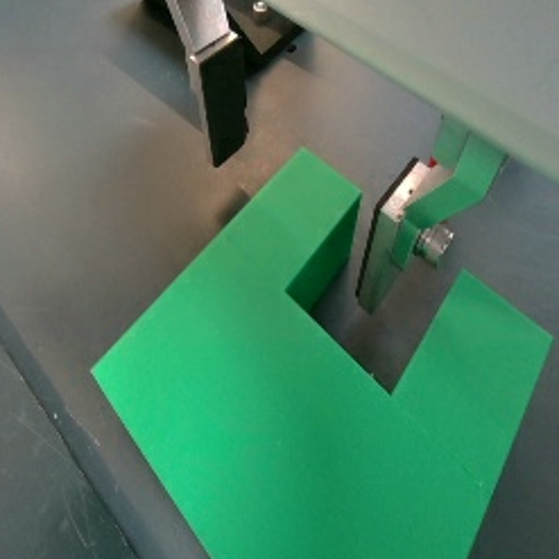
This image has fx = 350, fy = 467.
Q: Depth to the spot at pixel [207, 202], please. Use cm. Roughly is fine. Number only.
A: 17
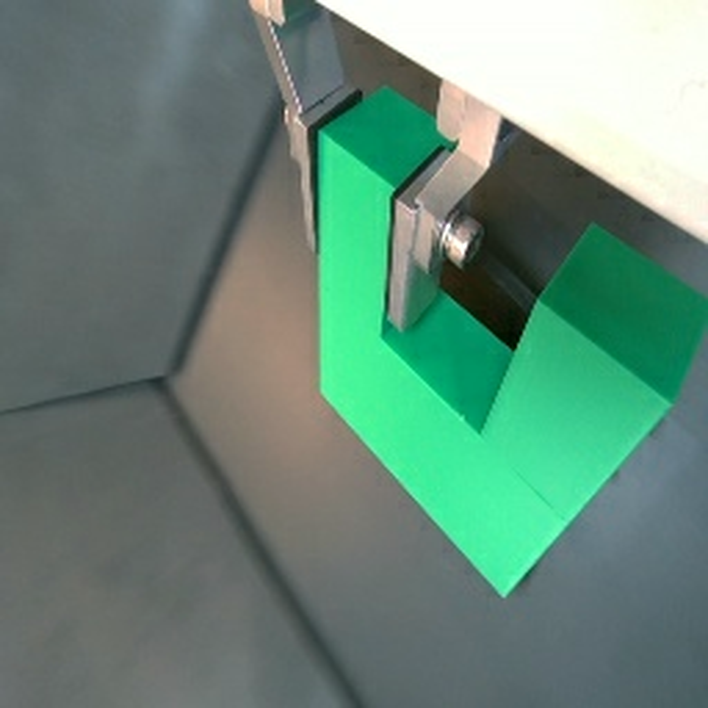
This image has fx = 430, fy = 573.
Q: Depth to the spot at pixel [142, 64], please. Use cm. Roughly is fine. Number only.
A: 29
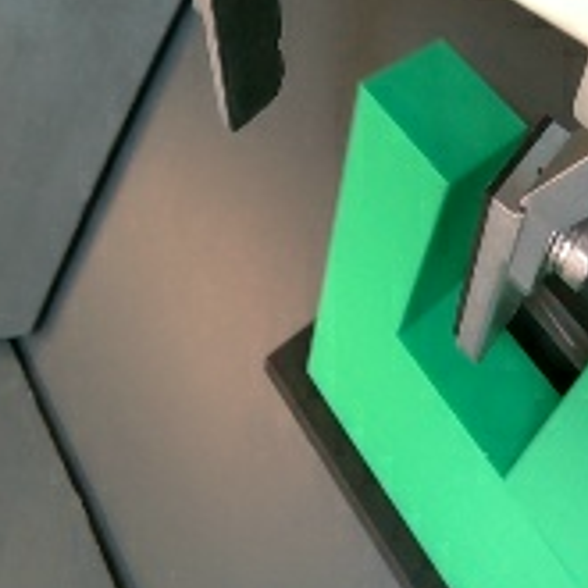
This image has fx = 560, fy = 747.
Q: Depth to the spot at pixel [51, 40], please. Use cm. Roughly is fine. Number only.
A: 29
